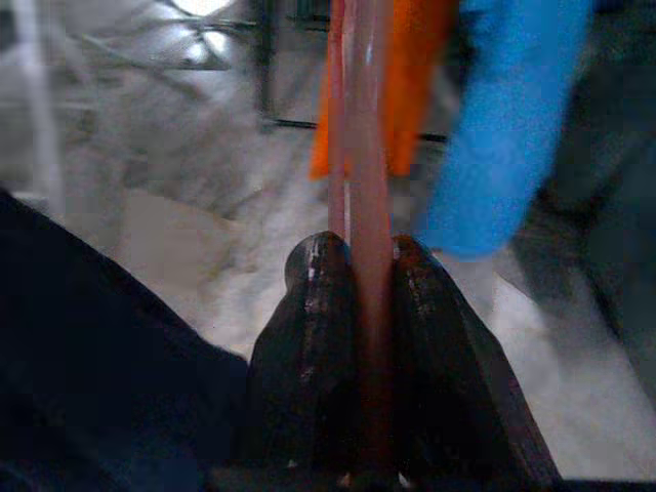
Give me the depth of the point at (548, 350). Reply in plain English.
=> I'd say 85.2 cm.
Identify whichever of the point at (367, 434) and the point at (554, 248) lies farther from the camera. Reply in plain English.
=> The point at (554, 248), by depth.
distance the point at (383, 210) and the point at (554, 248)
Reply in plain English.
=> 107.5 cm or so.
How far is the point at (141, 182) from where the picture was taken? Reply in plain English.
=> About 105.3 cm from the camera.
